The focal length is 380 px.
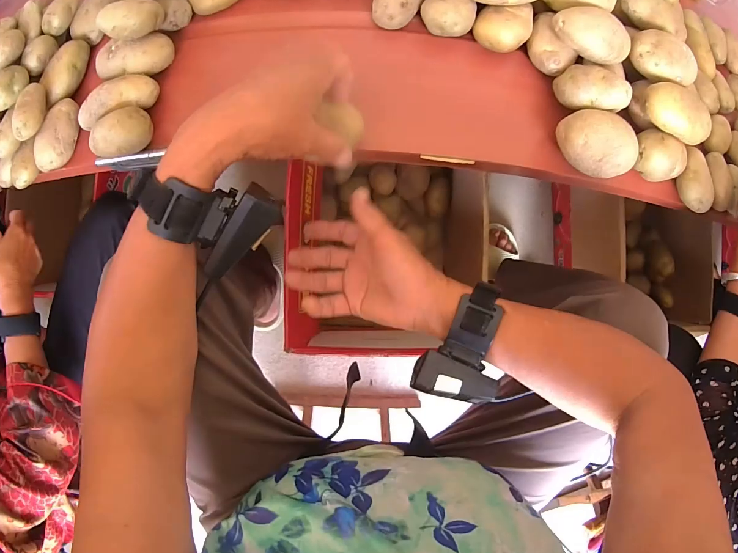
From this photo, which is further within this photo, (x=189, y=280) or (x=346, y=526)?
(x=189, y=280)

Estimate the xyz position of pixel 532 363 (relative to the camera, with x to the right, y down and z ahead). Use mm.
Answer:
(127, 67, 268)

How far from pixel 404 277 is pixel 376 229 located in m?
0.046

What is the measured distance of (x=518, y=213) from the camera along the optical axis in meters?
0.736

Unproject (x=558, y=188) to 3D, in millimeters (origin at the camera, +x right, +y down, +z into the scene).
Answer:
(403, -194, 719)

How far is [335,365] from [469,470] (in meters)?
0.497

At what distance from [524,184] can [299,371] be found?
60.3 cm

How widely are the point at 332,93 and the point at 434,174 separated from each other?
0.408m

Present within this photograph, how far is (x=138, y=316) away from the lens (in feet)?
0.686

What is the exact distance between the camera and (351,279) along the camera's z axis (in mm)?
351

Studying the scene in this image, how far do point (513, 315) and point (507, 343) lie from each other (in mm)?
22

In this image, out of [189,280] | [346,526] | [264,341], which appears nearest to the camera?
[346,526]

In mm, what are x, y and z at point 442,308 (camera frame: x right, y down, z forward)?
(59, 25, 297)

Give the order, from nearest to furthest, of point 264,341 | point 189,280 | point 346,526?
point 346,526, point 189,280, point 264,341

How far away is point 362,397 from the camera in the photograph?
2.313 ft

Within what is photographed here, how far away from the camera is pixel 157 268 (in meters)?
0.212

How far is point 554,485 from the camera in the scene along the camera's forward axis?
323 millimetres

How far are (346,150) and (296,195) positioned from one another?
0.770ft

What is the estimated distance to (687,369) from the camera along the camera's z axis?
294 millimetres

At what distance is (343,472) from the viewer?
26.2cm

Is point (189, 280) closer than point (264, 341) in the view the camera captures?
Yes

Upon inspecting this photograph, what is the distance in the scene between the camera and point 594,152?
0.934ft
